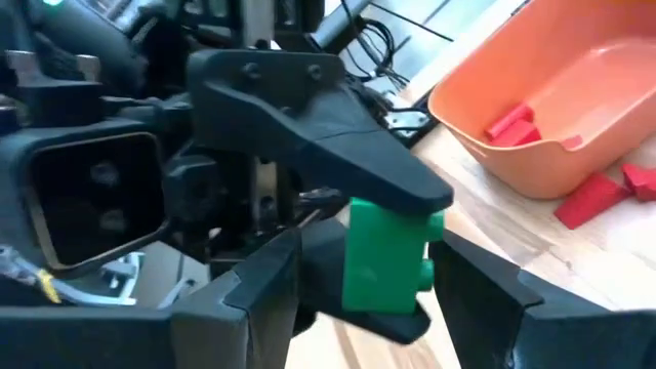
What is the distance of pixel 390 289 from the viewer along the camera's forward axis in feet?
0.268

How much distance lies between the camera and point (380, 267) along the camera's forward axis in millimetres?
80

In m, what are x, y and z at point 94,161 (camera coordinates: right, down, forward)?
(-0.080, -0.009, 0.111)

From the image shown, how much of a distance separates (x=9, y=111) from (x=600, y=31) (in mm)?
595

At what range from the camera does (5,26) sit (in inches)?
5.17

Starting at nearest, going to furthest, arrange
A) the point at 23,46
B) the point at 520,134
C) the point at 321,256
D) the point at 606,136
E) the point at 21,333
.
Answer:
the point at 21,333 → the point at 321,256 → the point at 23,46 → the point at 606,136 → the point at 520,134

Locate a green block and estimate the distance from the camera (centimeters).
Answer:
(384, 257), 8.0 centimeters

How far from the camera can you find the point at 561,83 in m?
0.462

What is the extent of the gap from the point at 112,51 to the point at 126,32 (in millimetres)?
17

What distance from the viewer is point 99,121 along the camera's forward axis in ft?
0.378

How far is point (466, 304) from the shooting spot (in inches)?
3.22

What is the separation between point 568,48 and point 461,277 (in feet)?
1.690

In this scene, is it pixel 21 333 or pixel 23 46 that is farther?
pixel 23 46

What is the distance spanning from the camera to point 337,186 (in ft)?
0.265

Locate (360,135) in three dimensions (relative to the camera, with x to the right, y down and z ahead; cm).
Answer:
(0.8, -1.4, 9.3)

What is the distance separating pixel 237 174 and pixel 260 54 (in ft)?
0.149

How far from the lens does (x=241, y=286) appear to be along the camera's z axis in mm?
67

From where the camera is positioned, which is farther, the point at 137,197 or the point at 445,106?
the point at 445,106
